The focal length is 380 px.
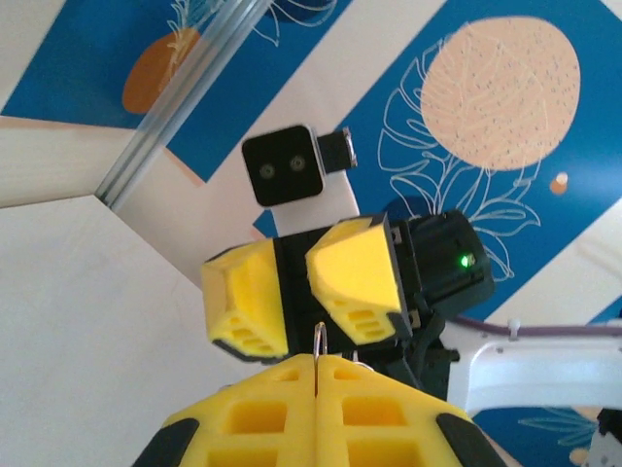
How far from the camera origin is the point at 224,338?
0.152m

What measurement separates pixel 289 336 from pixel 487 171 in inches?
21.84

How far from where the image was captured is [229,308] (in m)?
0.134

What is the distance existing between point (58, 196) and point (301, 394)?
661 mm

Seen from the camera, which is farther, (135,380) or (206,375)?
(206,375)

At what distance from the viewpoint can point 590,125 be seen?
1.953ft

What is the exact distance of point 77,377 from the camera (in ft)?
1.249

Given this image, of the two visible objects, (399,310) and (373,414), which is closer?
(373,414)

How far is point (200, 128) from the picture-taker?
0.672 metres

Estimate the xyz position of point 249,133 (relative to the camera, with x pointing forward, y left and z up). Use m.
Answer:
(0.664, 0.108, 0.172)

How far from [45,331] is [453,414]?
45.4 centimetres

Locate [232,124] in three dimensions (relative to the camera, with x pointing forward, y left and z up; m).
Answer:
(0.664, 0.137, 0.189)

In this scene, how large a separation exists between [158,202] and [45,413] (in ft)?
1.419

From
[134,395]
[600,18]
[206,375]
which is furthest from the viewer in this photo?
[600,18]

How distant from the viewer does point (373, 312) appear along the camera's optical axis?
140 mm

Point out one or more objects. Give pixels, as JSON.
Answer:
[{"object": "keyring", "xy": [318, 338]}]

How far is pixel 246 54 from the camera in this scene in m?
0.638

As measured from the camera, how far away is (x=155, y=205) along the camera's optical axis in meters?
0.709
